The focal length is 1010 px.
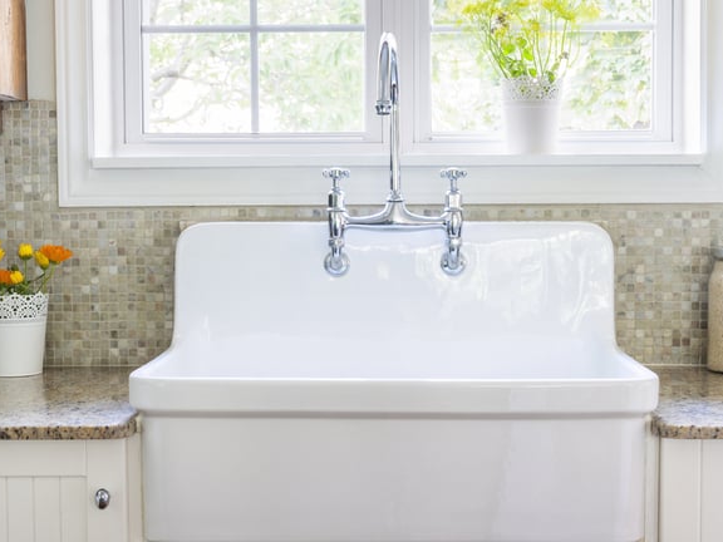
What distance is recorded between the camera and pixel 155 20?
2.27 meters

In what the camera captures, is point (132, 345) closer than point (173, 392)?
No

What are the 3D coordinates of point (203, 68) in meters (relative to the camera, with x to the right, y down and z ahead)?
(-0.35, -0.45, 2.27)

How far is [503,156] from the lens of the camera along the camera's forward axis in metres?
2.08

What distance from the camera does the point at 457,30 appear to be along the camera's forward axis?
222cm

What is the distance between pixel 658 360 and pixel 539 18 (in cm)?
78

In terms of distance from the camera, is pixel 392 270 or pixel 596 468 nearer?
pixel 596 468

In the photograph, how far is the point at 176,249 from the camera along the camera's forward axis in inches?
81.6

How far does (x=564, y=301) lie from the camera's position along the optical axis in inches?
79.5

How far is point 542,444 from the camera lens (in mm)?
1565

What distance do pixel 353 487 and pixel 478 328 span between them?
21.6 inches

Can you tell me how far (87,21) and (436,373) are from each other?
1025 mm

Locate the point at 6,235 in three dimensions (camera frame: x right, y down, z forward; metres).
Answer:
(-0.75, -0.08, 2.16)

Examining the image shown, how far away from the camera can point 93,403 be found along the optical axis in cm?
175

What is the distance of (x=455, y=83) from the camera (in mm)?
2237

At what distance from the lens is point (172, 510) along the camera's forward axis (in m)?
1.61

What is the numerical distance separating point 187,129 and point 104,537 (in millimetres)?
995

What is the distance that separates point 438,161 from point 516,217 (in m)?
0.20

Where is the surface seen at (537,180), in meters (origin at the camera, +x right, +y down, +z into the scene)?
(0.37, -0.19, 2.10)

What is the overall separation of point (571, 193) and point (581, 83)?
11.5 inches
